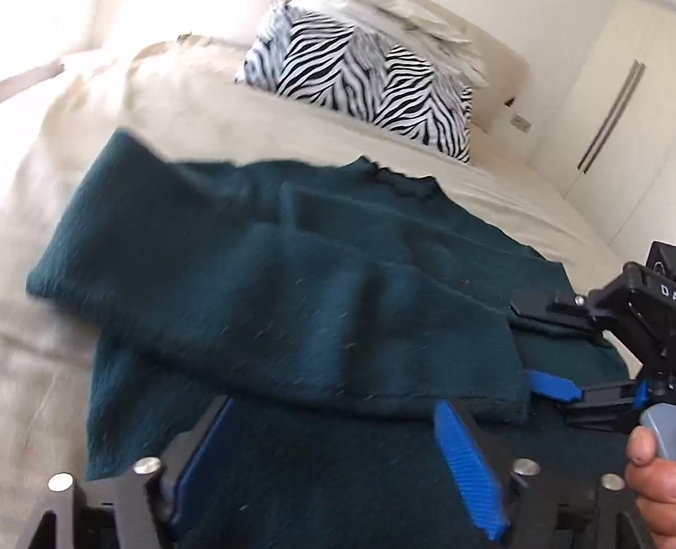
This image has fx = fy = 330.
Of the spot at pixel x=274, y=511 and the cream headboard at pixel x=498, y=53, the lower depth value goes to the spot at pixel x=274, y=511.
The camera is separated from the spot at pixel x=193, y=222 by 187 millimeters.
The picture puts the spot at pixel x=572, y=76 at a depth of 1618 millimeters.
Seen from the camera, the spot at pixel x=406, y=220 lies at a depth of 308 millimeters.
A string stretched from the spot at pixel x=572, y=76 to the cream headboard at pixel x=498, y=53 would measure 732 millimeters.
